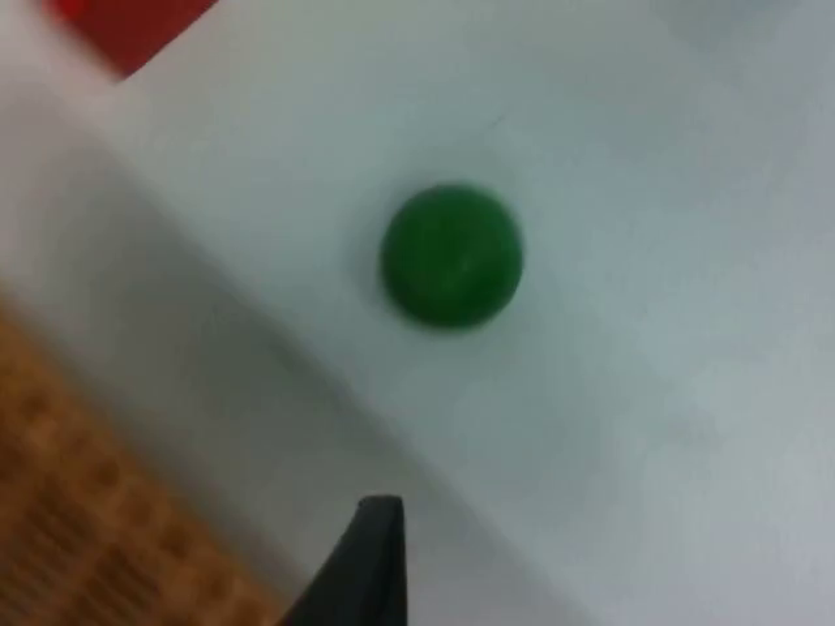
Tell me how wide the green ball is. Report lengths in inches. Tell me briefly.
Somewhere near 1.7 inches.
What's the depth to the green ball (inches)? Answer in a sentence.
It's 9.5 inches away.
